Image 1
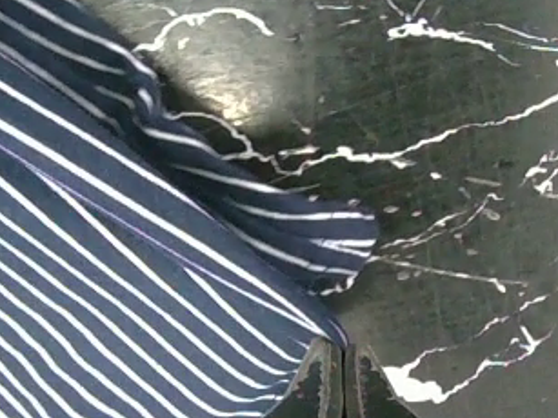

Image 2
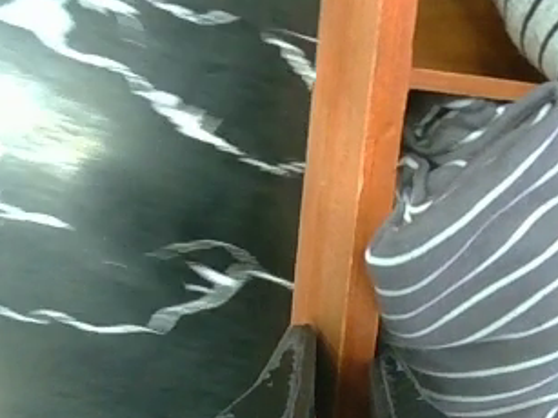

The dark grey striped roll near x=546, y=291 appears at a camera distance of 11 centimetres.
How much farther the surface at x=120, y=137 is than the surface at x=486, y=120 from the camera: 4 centimetres.
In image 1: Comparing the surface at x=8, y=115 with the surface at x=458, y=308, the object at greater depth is the surface at x=458, y=308.
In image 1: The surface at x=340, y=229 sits 19 centimetres from the camera.
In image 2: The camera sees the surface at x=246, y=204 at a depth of 17 centimetres.
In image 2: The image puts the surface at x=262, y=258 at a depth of 17 centimetres.
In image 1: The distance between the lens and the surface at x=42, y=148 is 16 centimetres.
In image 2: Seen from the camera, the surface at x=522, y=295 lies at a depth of 11 centimetres.
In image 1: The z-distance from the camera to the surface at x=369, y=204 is 19 centimetres.
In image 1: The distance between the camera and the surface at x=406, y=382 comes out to 11 centimetres.
